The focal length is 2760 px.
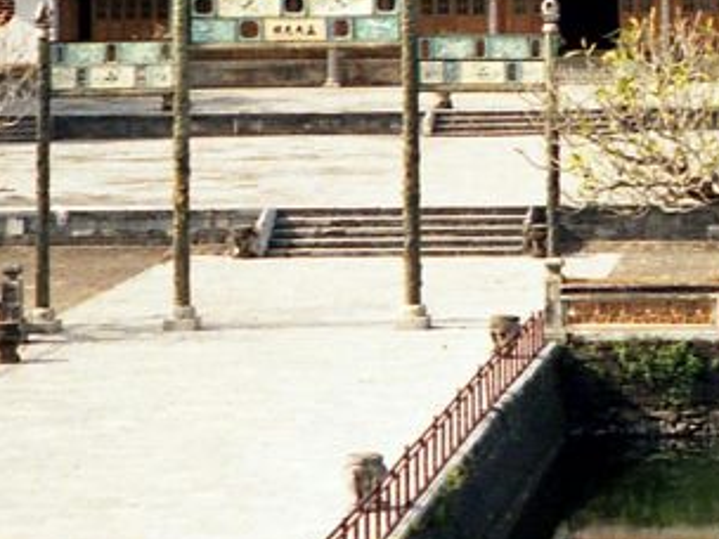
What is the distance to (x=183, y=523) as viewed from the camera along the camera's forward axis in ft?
74.8

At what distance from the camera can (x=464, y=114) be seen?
51.6 m

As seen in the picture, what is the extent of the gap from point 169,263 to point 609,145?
23.8 ft

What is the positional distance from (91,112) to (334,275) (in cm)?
1777

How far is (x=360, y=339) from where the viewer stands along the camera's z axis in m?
32.4

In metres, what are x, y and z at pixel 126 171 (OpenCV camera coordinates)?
(-3.97, -1.68, 47.67)

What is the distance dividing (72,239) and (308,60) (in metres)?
19.6

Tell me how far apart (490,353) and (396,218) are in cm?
962

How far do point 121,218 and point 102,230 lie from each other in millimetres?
344

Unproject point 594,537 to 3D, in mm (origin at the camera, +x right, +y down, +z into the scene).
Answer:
(2438, 2788, 28563)

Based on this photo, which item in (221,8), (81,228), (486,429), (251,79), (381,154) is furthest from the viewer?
(251,79)

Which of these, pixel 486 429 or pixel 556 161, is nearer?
pixel 486 429

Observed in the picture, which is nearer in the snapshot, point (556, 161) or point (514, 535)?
point (514, 535)

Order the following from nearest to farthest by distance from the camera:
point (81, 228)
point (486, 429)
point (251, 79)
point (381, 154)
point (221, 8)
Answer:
point (486, 429)
point (221, 8)
point (81, 228)
point (381, 154)
point (251, 79)

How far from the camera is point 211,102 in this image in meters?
56.0

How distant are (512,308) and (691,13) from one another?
83.8ft

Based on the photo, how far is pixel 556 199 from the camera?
37.3 metres

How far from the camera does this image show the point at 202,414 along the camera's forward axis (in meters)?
27.8

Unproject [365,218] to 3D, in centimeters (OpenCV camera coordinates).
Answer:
(9, -74, 4030)

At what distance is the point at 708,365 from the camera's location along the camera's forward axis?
3214cm

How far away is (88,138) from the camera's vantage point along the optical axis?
5290 centimetres

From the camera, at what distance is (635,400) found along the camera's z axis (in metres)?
32.3

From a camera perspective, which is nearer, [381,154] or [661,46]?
[661,46]
